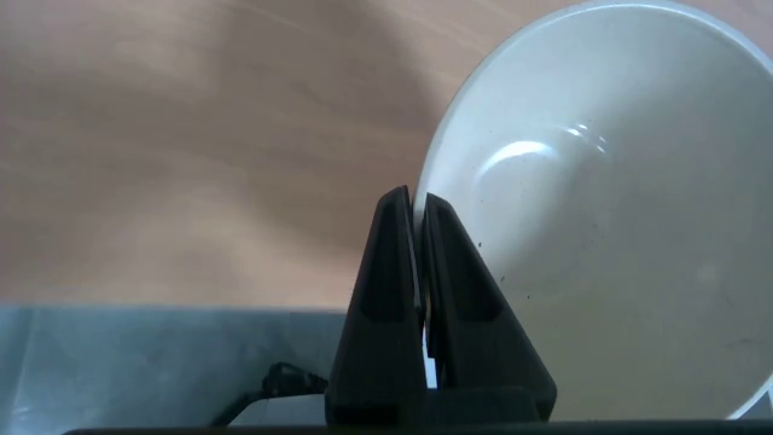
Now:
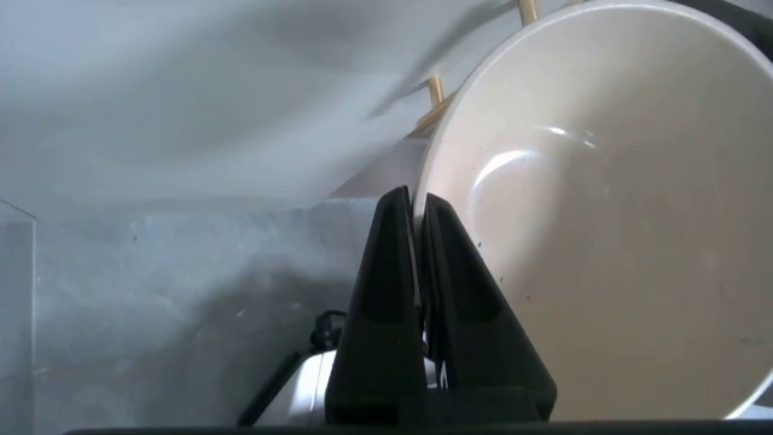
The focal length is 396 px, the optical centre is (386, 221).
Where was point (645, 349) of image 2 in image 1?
out of view
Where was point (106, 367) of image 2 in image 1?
[74, 413]
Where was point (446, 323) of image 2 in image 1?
on the gripper
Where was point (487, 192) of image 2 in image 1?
moved
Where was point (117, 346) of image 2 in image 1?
[88, 394]
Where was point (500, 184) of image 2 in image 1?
moved
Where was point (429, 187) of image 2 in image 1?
on the gripper
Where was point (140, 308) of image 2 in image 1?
[116, 363]
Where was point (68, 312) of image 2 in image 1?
[51, 360]
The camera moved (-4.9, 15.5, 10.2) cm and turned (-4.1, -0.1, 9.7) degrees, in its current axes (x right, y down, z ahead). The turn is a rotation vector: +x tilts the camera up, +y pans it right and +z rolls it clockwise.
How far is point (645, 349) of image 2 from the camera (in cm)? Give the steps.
In image 1: out of view, so can't triangulate
Estimated depth ≈ 15.3 cm
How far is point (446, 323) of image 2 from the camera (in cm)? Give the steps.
In image 1: it moves with the camera, so can't triangulate
Estimated depth ≈ 8.0 cm
